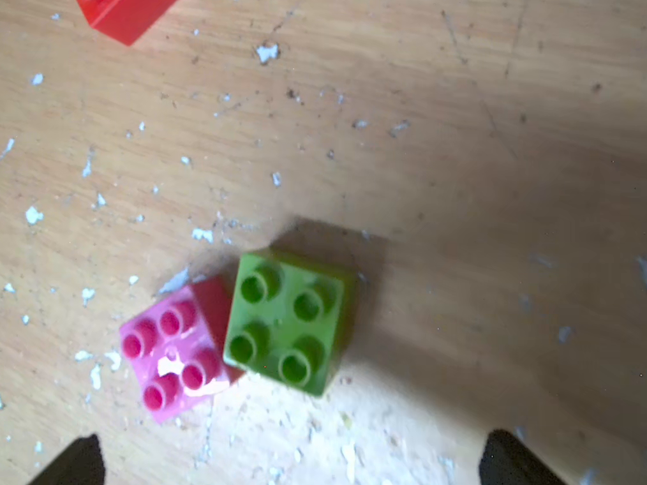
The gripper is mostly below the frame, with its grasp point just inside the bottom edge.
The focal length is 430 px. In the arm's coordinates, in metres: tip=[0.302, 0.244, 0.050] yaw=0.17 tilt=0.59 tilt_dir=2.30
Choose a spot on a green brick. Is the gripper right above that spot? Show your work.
Green brick: at (292, 308)
Where the gripper would land: (327, 388)
Gap right in the picture ≈ -0.003 m
Gap up in the picture ≈ 0.027 m
Picture right, in the arm's axes = (cos(yaw), sin(yaw)) = (cos(0.17), sin(0.17)) = (0.986, 0.169)
Picture up, in the arm's axes = (-sin(yaw), cos(yaw)) = (-0.169, 0.986)
Move = gap right × picture right + gap up × picture up = -0.003 × (0.986, 0.169) + 0.027 × (-0.169, 0.986) = (-0.008, 0.026) m
Goal = tip + move = (0.302, 0.244) + (-0.008, 0.026) = (0.294, 0.270) m
Distance to move = √((-0.008)² + 0.026²) = 0.027 m
Lined up (within 0.02 m)? 0.027 ≥ 0.02, so no
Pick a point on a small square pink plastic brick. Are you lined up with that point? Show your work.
Small square pink plastic brick: at (173, 340)
Where the gripper would land: (327, 388)
Gap right in the picture ≈ -0.044 m
Gap up in the picture ≈ 0.015 m
Picture right, in the arm's axes = (cos(yaw), sin(yaw)) = (cos(0.17), sin(0.17)) = (0.986, 0.169)
Picture up, in the arm's axes = (-sin(yaw), cos(yaw)) = (-0.169, 0.986)
Move = gap right × picture right + gap up × picture up = -0.044 × (0.986, 0.169) + 0.015 × (-0.169, 0.986) = (-0.046, 0.007) m
Goal = tip + move = (0.302, 0.244) + (-0.046, 0.007) = (0.256, 0.251) m
Distance to move = √((-0.046)² + 0.007²) = 0.047 m
Lined up (within 0.02 m)? 0.047 ≥ 0.02, so no
